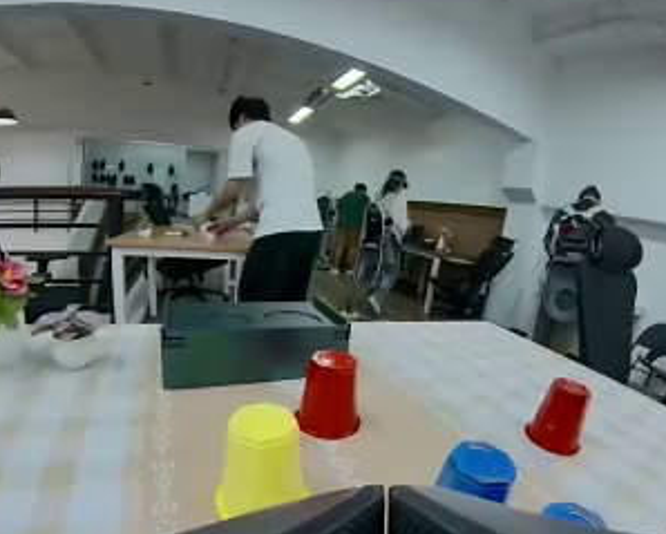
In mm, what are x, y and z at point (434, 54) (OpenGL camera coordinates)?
(727, 1653, -2368)

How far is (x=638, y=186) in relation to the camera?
2078 millimetres

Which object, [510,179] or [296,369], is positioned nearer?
[296,369]

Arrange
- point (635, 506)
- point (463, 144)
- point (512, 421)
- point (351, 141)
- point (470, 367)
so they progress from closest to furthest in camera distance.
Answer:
1. point (635, 506)
2. point (512, 421)
3. point (470, 367)
4. point (463, 144)
5. point (351, 141)

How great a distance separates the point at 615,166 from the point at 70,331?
3.39 metres

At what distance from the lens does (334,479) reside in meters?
0.26

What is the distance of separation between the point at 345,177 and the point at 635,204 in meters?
4.36

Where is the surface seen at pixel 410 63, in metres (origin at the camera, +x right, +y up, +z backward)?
(0.524, 1.509, -2.313)

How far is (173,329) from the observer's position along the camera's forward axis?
1.201 feet

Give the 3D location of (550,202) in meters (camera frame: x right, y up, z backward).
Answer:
(2.013, 0.673, -2.805)

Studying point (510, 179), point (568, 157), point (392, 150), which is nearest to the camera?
point (568, 157)

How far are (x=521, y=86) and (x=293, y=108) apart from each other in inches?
136.23

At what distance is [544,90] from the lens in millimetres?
2835

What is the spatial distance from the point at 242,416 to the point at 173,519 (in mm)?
96

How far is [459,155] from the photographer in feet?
12.72

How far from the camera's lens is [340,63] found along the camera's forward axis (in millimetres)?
2307

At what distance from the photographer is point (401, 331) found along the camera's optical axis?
0.69 metres

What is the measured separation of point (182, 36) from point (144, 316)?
3.57 meters

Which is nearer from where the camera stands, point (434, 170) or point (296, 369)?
point (296, 369)

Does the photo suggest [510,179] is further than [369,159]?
No

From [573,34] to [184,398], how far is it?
147.09 inches

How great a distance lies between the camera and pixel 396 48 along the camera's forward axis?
2.26 meters

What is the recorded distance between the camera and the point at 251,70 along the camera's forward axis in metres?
4.55
